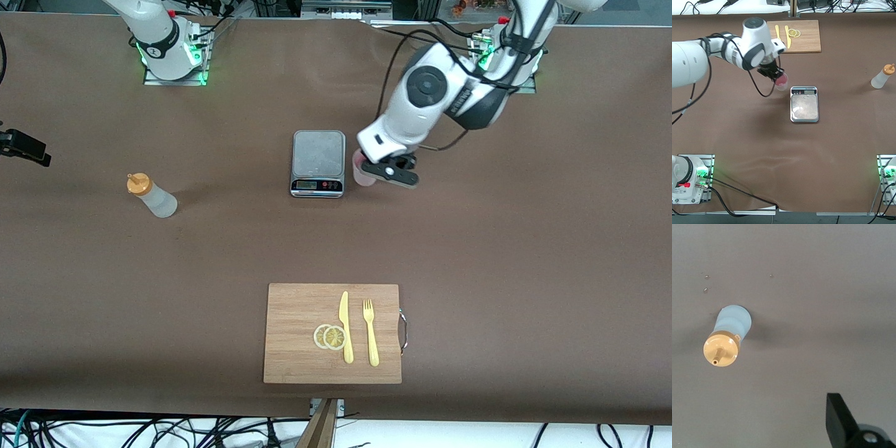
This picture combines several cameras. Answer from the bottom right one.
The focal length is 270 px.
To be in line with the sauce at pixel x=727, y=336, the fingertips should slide 5 centimeters to the left.
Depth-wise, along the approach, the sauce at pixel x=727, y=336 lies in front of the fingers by 23 centimeters.
